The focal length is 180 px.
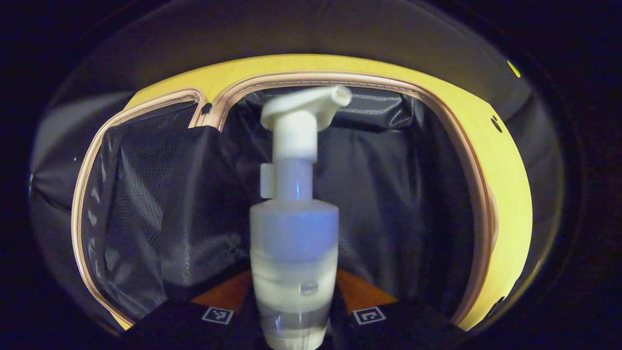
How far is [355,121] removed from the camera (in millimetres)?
176

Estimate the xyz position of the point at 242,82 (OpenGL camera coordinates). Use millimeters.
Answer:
(-63, 102, -142)

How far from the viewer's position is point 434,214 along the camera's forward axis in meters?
0.141

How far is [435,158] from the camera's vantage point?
146mm

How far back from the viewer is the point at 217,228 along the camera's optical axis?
0.356 ft

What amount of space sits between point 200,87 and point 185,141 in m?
0.227

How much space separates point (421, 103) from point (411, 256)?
0.181m

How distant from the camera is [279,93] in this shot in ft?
0.512

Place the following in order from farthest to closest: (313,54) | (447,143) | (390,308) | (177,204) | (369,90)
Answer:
1. (313,54)
2. (369,90)
3. (447,143)
4. (177,204)
5. (390,308)

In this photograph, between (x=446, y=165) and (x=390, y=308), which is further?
(x=446, y=165)

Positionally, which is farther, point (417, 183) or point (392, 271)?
point (417, 183)

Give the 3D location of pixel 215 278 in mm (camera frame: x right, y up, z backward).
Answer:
(-64, -78, -89)

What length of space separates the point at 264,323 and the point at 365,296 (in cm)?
6.3

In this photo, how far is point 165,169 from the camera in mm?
125

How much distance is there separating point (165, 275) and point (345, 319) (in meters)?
0.108

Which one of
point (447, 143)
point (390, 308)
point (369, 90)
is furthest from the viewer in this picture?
point (369, 90)

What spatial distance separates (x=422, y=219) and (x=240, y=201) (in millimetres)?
170

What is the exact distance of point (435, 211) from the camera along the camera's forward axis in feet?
0.459

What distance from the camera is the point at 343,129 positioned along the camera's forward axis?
0.187 metres

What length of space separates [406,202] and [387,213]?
0.025 m

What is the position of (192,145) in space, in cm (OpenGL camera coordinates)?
(-8.8, 2.7, -11.3)

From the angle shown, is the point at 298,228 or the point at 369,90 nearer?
the point at 298,228

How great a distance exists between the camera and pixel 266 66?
0.266 m
